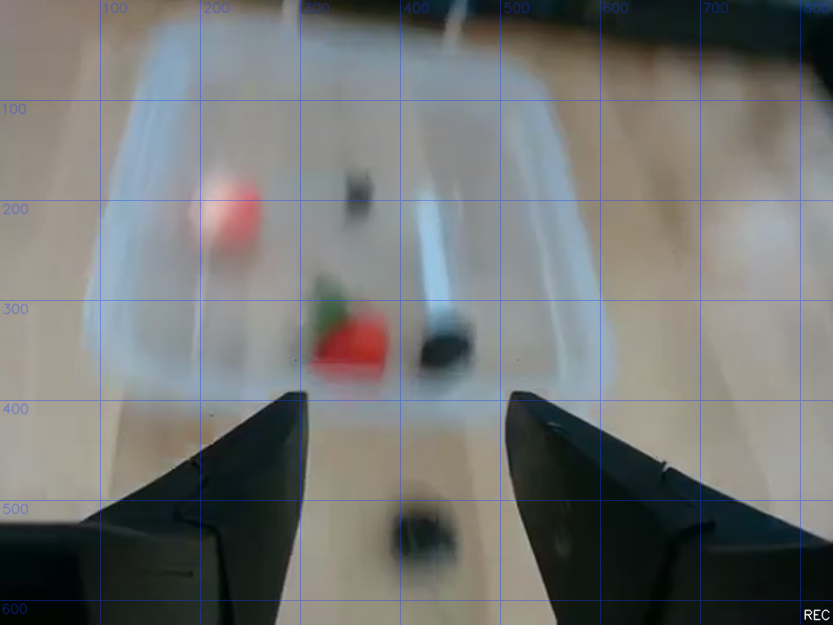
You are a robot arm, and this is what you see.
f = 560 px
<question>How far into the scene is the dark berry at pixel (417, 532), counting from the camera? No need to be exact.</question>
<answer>0.21 metres.</answer>
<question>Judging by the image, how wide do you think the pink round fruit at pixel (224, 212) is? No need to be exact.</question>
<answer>0.03 metres.</answer>
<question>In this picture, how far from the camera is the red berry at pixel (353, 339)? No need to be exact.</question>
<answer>0.22 metres.</answer>
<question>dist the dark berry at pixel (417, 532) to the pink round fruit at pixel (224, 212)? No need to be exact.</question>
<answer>0.15 metres.</answer>
